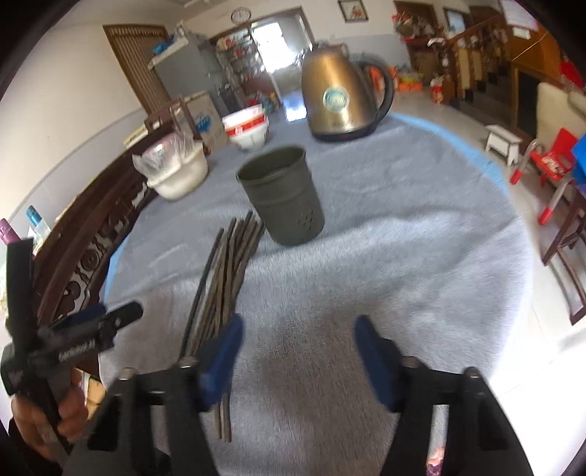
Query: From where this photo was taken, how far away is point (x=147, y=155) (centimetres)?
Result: 41.7
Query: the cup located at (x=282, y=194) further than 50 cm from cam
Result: No.
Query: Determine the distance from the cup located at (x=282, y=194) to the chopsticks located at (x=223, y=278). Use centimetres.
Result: 12.3
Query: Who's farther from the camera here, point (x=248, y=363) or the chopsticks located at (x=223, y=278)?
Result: chopsticks located at (x=223, y=278)
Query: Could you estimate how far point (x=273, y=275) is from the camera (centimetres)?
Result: 25.0
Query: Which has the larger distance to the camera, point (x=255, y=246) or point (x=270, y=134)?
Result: point (x=270, y=134)
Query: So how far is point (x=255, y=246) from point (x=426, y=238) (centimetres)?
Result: 20.7
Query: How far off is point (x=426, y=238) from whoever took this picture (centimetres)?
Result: 21.3
